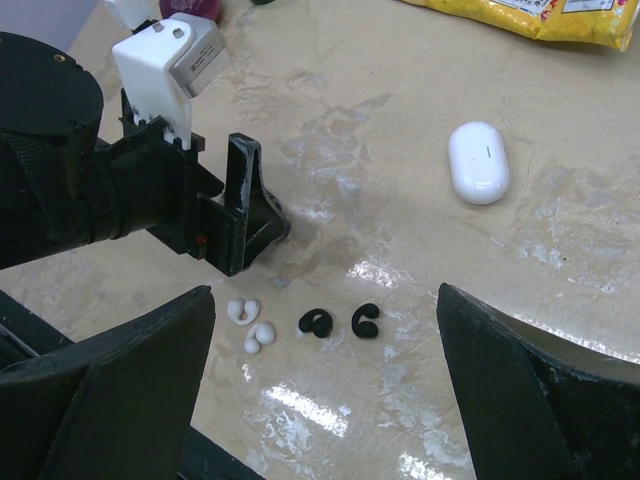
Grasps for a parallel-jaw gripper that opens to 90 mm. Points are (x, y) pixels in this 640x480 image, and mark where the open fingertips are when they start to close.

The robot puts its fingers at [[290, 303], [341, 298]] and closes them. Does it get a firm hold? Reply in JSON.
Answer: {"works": false, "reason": "slips"}

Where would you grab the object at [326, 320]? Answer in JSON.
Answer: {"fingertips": [[293, 332], [344, 320]]}

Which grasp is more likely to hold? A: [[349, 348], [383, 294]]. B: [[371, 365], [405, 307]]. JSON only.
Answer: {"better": "A", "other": "slips"}

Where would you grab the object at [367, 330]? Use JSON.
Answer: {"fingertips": [[351, 351], [380, 292]]}

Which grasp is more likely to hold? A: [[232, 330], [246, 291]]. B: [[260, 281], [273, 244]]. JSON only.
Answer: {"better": "A", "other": "misses"}

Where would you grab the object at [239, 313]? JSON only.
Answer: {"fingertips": [[231, 326], [262, 294]]}

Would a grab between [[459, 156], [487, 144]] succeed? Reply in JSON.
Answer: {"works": false, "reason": "too_narrow"}

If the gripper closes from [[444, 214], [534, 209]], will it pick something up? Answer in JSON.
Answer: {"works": false, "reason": "slips"}

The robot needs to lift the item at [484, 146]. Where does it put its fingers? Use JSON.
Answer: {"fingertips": [[438, 176], [520, 160]]}

